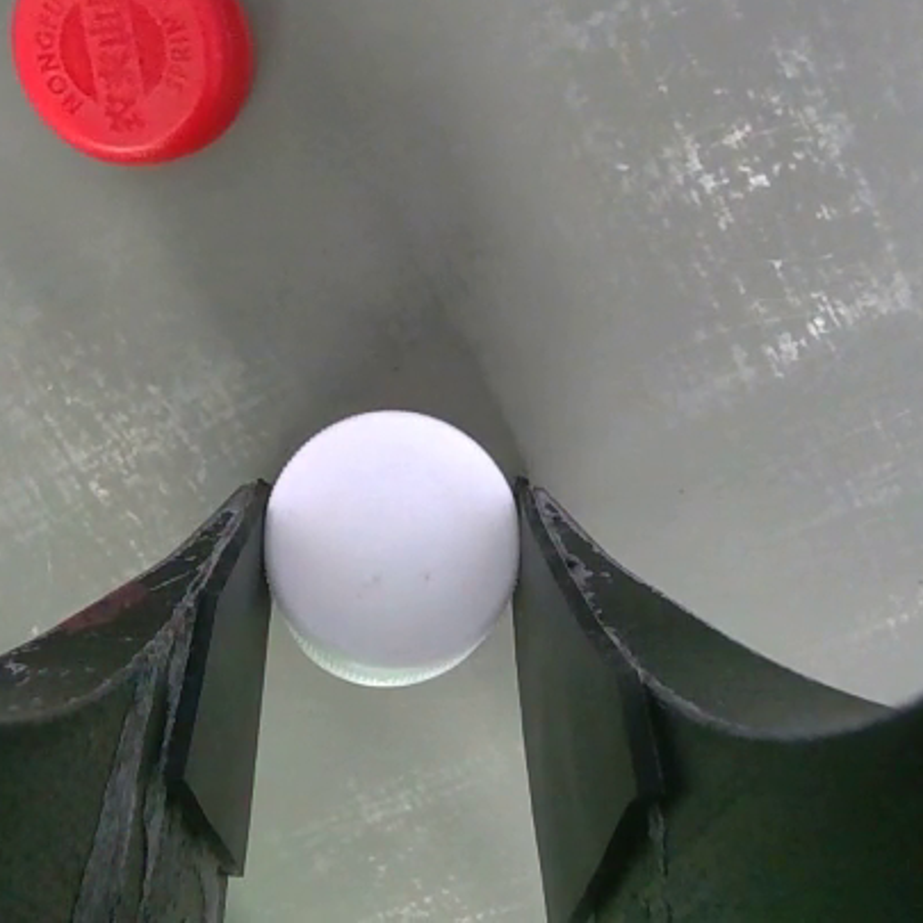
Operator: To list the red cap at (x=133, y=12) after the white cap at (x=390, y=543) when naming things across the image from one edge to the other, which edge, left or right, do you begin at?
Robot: Right
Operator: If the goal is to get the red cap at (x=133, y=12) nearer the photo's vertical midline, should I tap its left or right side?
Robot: Left
